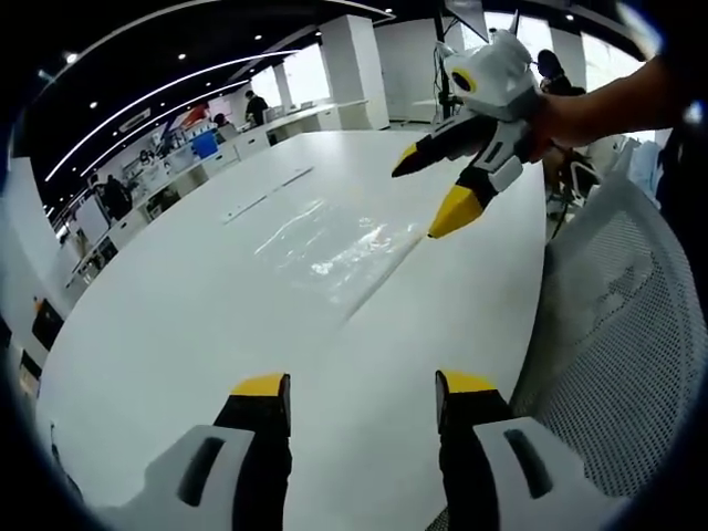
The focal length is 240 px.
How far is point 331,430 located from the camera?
0.158 meters

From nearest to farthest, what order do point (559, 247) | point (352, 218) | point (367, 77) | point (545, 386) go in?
point (545, 386), point (559, 247), point (352, 218), point (367, 77)

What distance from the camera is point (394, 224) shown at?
0.350 m

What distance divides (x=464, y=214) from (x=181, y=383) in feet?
1.147

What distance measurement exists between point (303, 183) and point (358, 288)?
386mm

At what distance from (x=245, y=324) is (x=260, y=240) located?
0.178m

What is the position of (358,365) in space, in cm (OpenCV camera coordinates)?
(-0.2, 8.7, 20.0)

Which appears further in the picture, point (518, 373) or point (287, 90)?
point (287, 90)

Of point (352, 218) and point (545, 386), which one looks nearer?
point (545, 386)

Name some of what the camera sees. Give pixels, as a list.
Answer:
- white table (144, 321)
- clear plastic zip bag (332, 238)

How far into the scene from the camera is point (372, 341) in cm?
21.6

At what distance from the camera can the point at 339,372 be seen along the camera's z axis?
0.650ft

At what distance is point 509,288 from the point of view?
9.00 inches

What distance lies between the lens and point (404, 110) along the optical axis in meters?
3.580

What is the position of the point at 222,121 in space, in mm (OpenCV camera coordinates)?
(-2207, -2356, 2729)

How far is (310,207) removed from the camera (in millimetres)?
435

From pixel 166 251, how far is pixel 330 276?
0.484 meters

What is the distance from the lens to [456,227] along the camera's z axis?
17.9cm
